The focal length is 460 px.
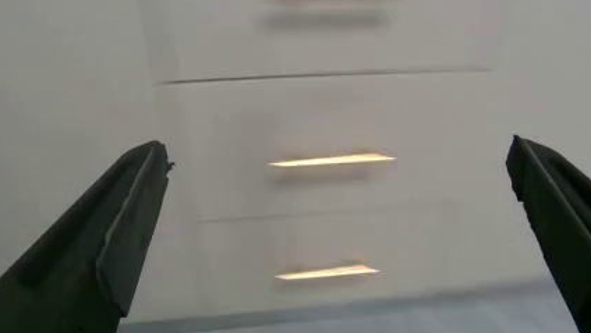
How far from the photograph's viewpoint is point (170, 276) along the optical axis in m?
0.744

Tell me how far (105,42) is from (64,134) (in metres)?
0.136

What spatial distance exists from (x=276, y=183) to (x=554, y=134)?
421 mm

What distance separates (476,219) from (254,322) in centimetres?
43.8

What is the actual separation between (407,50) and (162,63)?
0.297 m

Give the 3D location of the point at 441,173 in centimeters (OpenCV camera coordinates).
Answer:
(22.3, 1.0, 68.9)

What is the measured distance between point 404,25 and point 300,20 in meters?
0.128

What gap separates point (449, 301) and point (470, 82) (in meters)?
0.461

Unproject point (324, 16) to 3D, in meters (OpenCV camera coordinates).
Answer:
(0.034, -0.175, 0.525)

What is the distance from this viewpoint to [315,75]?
1.859ft

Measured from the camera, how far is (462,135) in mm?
651

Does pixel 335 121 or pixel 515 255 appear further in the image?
pixel 515 255

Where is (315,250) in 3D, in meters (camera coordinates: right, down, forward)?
(0.034, 0.138, 0.752)

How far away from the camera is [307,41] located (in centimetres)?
54.0

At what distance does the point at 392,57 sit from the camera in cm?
56.6

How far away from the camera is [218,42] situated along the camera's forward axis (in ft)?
1.730

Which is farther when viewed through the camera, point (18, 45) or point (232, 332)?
point (232, 332)

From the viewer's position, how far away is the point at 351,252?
0.765 metres

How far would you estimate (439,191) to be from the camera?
71.1 centimetres

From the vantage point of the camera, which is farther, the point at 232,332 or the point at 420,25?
the point at 232,332

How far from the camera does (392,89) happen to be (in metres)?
0.592
